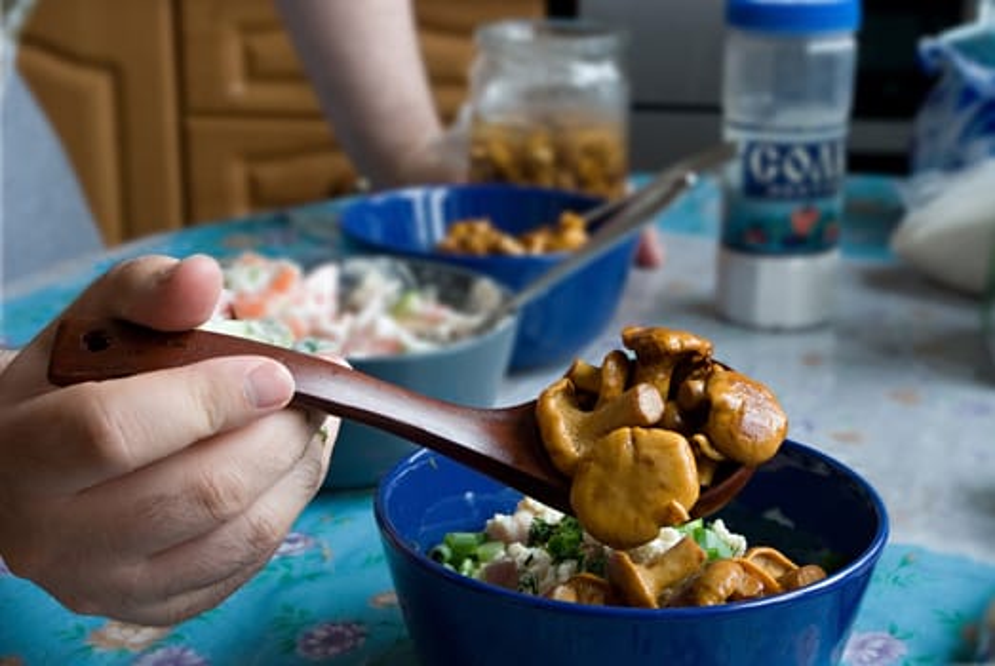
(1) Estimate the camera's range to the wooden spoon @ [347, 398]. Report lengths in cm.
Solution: The wooden spoon @ [347, 398] sits about 70.0 cm away.
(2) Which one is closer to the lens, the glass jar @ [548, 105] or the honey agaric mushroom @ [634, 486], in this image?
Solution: The honey agaric mushroom, I think.
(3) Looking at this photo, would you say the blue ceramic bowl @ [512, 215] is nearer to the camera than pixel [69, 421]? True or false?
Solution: false
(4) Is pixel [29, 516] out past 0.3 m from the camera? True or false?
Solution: true
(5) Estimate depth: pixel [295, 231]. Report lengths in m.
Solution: The camera is 1.232 m from pixel [295, 231].
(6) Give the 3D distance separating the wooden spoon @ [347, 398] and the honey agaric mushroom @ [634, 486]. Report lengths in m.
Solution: Somewhere around 0.100 m.
